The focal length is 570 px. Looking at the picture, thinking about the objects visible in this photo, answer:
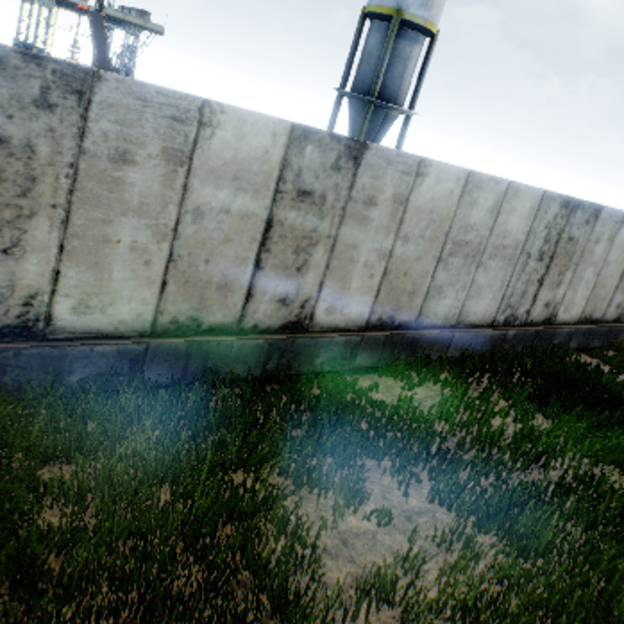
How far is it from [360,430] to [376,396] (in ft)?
5.78

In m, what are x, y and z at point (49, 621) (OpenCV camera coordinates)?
(-1.89, 2.19, 4.39)

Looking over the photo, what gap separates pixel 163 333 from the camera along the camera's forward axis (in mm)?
7248

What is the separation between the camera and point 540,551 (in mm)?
6569

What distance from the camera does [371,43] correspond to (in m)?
29.9

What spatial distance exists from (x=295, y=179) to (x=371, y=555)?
14.6ft

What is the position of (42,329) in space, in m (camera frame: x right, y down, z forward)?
(-2.93, 0.17, 6.32)

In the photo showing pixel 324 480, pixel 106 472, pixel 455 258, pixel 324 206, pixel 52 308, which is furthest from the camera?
pixel 455 258

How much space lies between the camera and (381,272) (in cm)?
909

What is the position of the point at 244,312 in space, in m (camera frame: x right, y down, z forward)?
(-0.92, -0.03, 7.84)

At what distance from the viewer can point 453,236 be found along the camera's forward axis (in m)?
9.76

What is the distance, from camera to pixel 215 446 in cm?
687

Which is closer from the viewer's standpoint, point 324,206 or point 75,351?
point 75,351

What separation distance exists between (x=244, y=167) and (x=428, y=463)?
4652 mm

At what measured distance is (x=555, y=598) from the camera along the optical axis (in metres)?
5.96

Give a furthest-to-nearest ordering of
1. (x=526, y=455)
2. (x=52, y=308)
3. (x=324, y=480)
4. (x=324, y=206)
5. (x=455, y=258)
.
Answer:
(x=455, y=258) → (x=526, y=455) → (x=324, y=206) → (x=324, y=480) → (x=52, y=308)

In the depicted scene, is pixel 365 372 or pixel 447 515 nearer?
pixel 447 515

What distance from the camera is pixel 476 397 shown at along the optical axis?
31.5 feet

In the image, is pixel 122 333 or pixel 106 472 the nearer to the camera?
pixel 106 472

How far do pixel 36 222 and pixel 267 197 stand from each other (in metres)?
2.70

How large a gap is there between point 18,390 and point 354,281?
15.6 feet

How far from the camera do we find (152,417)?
6714 mm

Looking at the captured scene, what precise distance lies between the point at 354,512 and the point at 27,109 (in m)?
5.30
